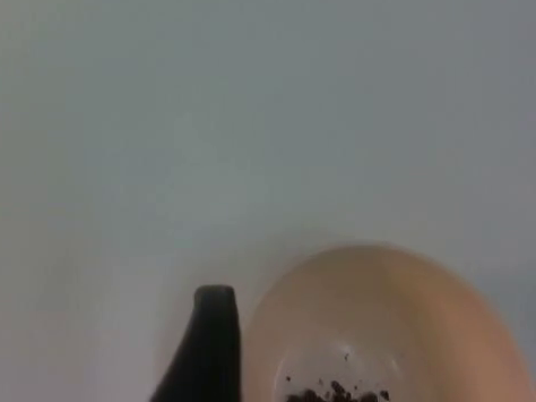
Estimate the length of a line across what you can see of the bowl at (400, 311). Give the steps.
True size ≈ 12.0 cm
Edge pixels: (250, 323), (503, 323)
Size in pixels = 503 − 250 = 253 px
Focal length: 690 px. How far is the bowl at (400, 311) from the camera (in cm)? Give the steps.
Distance = focal length × true size ÷ size in pixels = 690 × 12.0 ÷ 253 = 32.7 cm
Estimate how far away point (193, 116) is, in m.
0.43
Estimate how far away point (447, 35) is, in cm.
49.6
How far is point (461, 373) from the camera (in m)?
0.35
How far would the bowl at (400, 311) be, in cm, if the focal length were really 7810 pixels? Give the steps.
Distance = focal length × true size ÷ size in pixels = 7810 × 12.0 ÷ 253 = 370.4 cm
